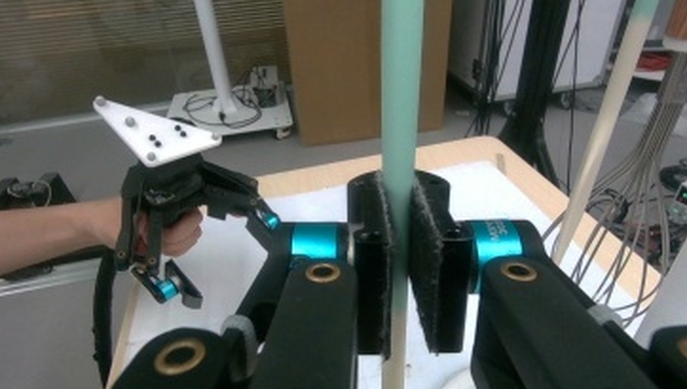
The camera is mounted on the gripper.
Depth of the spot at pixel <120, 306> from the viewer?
128.5 cm or so.
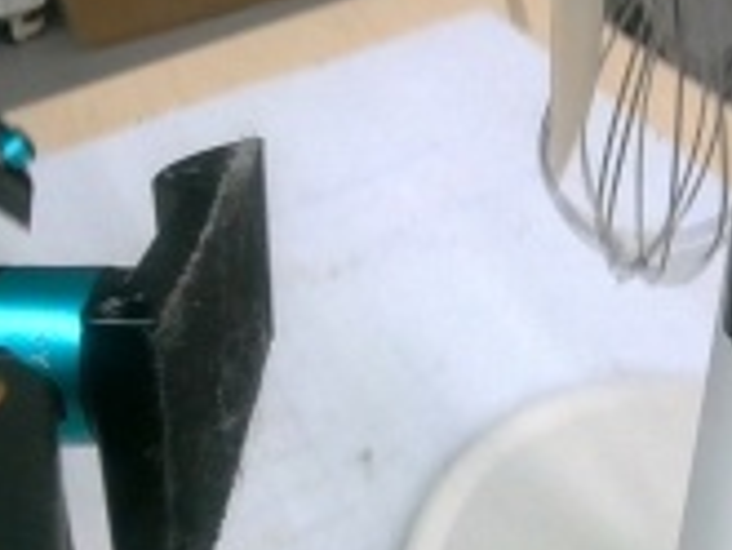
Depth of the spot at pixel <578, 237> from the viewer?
49.6 cm or so.
